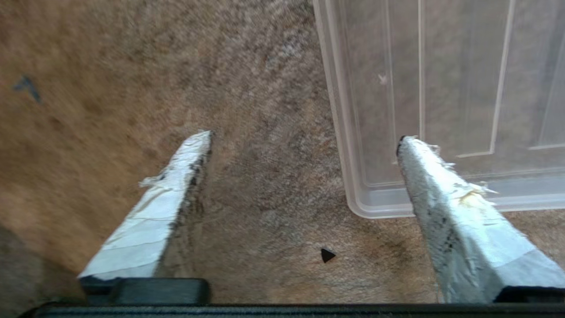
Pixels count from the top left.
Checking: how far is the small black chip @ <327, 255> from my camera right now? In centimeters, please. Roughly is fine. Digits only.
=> 22
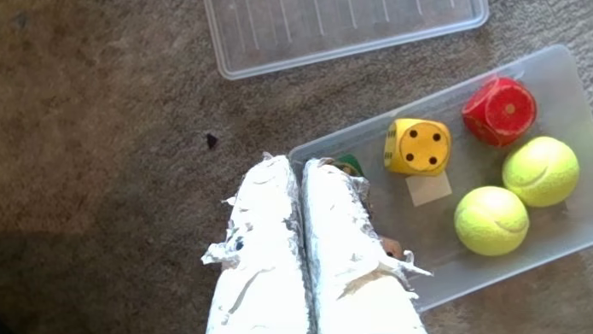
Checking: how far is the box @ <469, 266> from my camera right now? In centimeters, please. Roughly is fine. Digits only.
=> 57
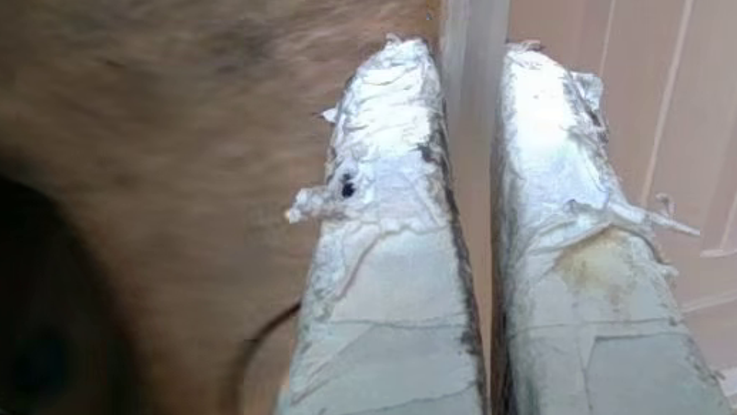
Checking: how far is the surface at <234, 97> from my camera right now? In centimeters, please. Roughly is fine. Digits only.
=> 47
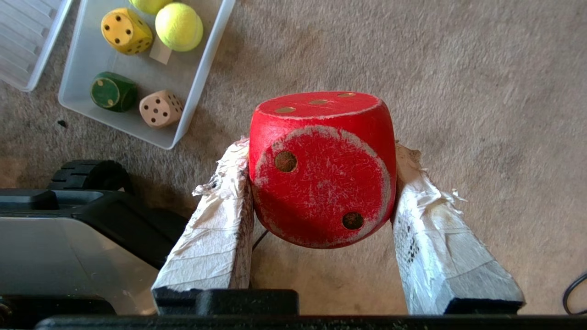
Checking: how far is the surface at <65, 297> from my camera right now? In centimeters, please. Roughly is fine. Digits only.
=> 33
